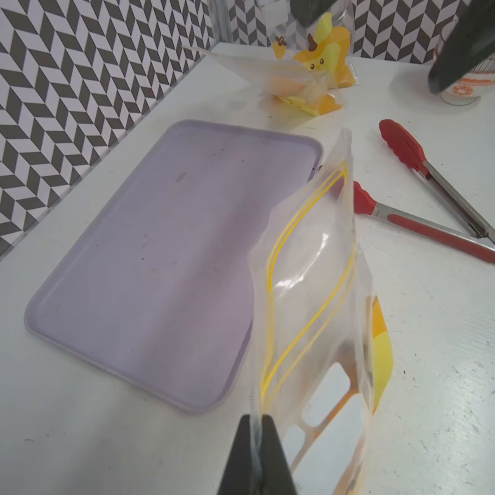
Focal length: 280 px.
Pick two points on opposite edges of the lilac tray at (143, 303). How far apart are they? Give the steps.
Real size ≈ 38.4 cm
Edge pixels: (115, 374), (237, 126)
Size in the image = √((237 - 115)² + (374 - 126)²) = 276 px
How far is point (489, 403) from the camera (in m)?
0.236
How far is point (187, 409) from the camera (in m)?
0.259
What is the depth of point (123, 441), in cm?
25.7
